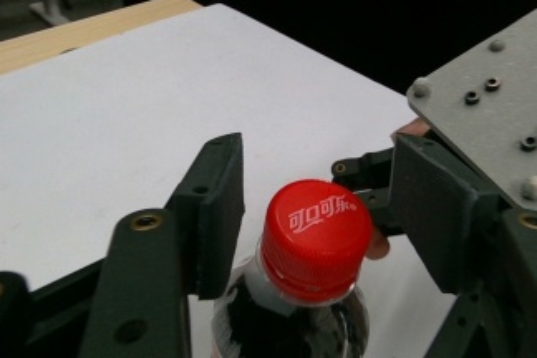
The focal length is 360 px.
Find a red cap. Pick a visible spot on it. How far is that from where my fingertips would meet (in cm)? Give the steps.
Where the fingertips would meet: pixel (324, 183), depth ≈ 11.4 cm
Red cap: pixel (315, 236), depth ≈ 9.1 cm
Forward = object depth − fingertip depth = 9.1 − 11.4 = -2.3 cm
Right of the fingertips ≈ -0.4 cm
Down from the fingertips ≈ 1.2 cm
Straight-line distance = √(forward² + right² + down²) = √((-2.3)² + (-0.4)² + 1.2²) = 2.6 cm
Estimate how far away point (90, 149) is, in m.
0.336
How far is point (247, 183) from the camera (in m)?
0.349
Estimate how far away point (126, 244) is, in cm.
6.5
